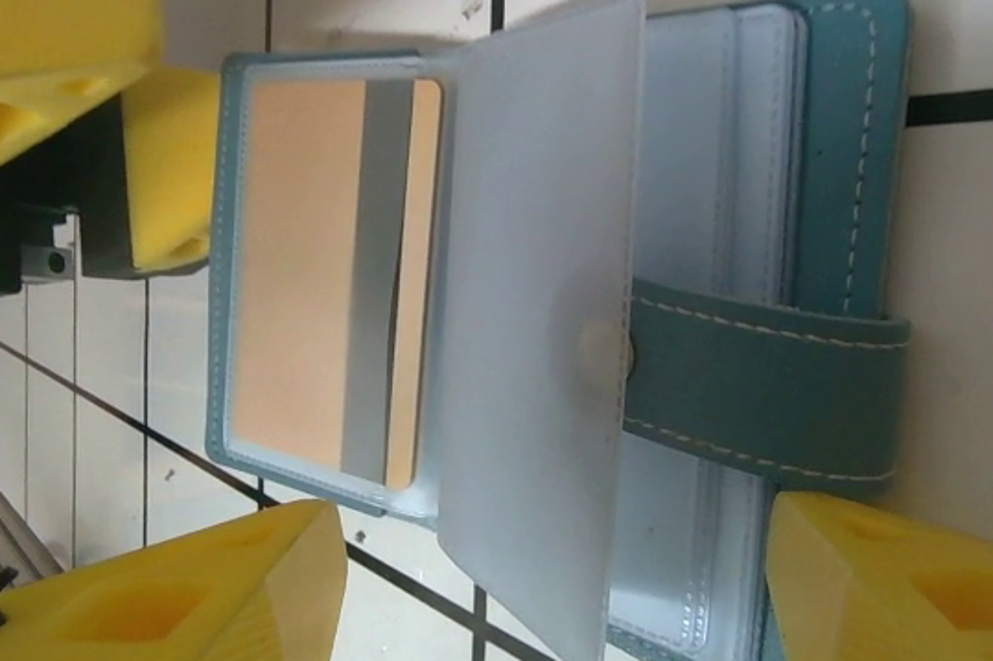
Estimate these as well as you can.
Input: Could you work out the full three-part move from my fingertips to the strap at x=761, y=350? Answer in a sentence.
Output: That's 0.026 m right, 0.021 m up and 0.010 m forward.
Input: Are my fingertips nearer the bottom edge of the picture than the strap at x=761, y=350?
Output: Yes.
